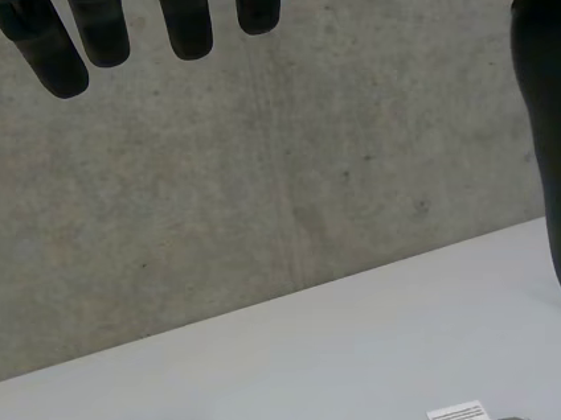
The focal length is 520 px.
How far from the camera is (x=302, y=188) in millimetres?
741

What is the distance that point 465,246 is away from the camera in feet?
2.661

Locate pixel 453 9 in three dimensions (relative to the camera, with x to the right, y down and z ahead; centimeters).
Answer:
(24.8, -28.8, 75.4)

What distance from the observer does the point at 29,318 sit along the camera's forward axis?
0.668 m

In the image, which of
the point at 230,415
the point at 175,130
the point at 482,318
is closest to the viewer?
the point at 230,415

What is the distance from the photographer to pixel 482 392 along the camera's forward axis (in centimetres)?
46.2

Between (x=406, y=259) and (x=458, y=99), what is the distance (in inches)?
9.97

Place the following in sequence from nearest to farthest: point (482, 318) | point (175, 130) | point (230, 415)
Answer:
1. point (230, 415)
2. point (482, 318)
3. point (175, 130)

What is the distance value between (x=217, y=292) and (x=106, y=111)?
28.6cm

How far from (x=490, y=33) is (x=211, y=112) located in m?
0.435

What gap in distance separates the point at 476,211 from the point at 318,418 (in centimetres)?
48.7

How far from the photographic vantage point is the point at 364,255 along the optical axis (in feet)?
2.587

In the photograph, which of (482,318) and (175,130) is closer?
(482,318)

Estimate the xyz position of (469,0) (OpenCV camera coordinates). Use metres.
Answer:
(0.272, -0.303, 0.759)

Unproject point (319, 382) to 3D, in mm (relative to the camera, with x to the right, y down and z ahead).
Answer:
(40, 178, 532)

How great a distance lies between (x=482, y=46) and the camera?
0.779 meters

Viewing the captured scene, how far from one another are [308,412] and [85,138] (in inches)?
16.66

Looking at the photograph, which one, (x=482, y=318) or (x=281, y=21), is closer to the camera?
(x=482, y=318)

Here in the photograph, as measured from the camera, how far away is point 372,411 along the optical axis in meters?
0.471

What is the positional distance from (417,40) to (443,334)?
0.420 m

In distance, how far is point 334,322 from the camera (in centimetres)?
65.3

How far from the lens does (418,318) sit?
2.029 ft

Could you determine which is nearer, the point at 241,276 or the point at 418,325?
the point at 418,325
